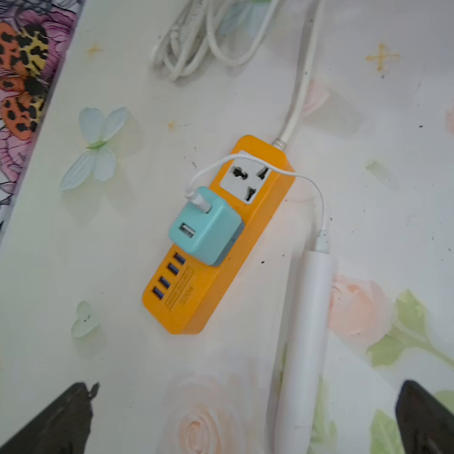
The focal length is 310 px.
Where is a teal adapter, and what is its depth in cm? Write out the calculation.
Location: (202, 232)
Opposite edges: (189, 255), (225, 200)
Apparent span = sqrt((225 - 189)**2 + (255 - 200)**2) = 66 px
Actual span ~ 4.1 cm
Distance = focal length * actual span / apparent span = 310 * 4.1 / 66 = 19.3 cm
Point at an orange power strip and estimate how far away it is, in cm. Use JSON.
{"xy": [187, 287], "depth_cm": 24.8}
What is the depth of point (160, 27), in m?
0.40
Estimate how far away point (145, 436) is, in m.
0.26
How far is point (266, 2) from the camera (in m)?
0.34
